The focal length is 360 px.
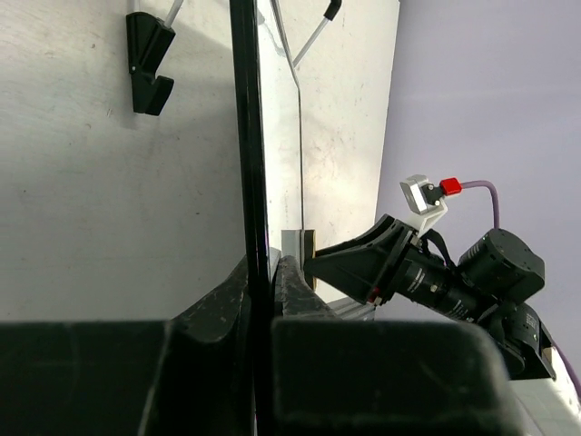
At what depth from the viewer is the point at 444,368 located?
0.102 feet

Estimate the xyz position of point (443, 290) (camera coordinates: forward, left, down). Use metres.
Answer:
(0.400, -0.180, 0.078)

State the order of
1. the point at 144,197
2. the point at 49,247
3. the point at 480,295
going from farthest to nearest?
the point at 480,295 → the point at 144,197 → the point at 49,247

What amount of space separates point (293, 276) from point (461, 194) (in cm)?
76.1

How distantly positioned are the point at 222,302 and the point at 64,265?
20.8 centimetres

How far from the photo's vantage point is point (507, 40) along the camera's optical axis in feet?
2.406

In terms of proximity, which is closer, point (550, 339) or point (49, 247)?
point (49, 247)

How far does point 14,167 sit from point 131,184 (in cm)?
8.1

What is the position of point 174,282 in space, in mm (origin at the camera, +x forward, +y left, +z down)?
(335, 103, 58)

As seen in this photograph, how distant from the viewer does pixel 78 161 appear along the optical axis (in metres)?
0.247

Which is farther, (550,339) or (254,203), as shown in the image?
(550,339)

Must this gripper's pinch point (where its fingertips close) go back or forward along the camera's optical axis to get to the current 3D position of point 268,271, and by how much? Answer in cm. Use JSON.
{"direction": "back", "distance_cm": 4.7}

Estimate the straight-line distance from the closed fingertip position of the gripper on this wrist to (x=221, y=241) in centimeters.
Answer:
24.1

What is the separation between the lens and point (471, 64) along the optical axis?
767 mm

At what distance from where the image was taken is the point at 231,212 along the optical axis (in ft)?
1.286

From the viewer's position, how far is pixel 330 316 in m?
0.082

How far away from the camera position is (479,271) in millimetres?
371

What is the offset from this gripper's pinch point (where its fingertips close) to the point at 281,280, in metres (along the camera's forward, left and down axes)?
(-0.039, -0.005, 0.001)

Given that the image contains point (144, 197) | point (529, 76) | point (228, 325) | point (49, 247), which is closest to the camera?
point (228, 325)

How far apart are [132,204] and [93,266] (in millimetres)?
56

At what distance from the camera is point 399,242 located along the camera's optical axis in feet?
1.269

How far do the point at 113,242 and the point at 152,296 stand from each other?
0.064m

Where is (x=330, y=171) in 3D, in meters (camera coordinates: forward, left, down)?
(0.590, -0.078, -0.083)

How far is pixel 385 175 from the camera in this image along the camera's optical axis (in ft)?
2.806

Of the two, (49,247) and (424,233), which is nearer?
(49,247)

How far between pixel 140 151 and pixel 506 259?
35.5cm

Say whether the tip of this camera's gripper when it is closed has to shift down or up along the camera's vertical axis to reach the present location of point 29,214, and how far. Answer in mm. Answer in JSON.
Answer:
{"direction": "up", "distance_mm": 21}
